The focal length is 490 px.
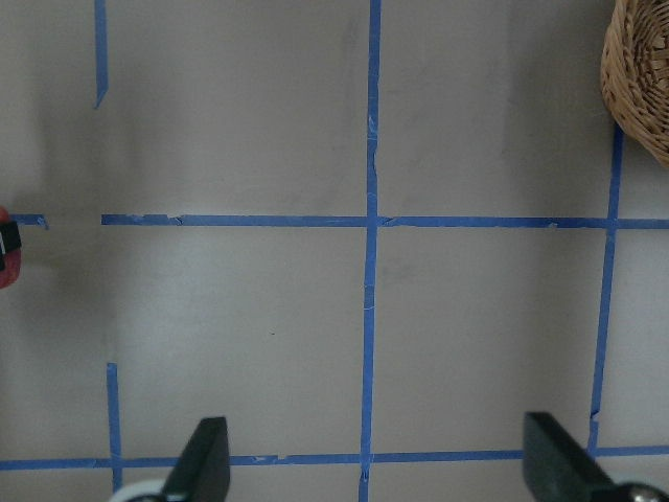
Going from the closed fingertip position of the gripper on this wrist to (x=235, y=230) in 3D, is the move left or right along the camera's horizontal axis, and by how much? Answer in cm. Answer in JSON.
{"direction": "left", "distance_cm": 10.6}

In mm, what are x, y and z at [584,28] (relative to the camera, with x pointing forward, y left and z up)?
(449, -230, 206)

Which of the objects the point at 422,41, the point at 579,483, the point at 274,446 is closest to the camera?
the point at 579,483

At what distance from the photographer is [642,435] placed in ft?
1.66

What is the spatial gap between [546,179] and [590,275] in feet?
0.35

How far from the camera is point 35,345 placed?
1.499 ft

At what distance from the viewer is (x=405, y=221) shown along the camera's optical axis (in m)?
0.46

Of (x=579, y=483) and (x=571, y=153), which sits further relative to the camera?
(x=571, y=153)

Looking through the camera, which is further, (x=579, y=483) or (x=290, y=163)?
(x=290, y=163)

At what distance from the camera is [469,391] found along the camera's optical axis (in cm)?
48.8

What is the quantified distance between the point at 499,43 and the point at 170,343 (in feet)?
1.36

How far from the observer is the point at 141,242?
17.72 inches

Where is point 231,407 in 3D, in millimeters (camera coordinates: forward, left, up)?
(475, 103, -153)

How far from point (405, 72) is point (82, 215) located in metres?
0.32

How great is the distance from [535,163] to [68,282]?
0.45m

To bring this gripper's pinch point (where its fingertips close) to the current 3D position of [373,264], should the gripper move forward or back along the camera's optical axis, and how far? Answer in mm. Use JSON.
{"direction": "forward", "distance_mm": 305}

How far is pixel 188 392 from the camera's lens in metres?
0.47

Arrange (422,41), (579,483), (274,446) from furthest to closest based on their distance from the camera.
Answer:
(274,446) → (422,41) → (579,483)

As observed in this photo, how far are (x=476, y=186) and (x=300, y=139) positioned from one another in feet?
0.56

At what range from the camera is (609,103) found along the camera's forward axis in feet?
1.41

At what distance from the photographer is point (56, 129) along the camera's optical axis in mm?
433

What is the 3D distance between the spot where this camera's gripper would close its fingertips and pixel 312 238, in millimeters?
308

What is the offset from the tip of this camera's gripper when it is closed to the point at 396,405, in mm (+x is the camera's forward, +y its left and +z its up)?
(325, -48, -96)

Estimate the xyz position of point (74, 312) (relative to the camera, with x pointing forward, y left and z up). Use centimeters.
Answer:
(45.5, 24.5, -5.7)

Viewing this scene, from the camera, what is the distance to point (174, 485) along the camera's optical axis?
0.11m

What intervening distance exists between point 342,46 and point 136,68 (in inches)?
7.25
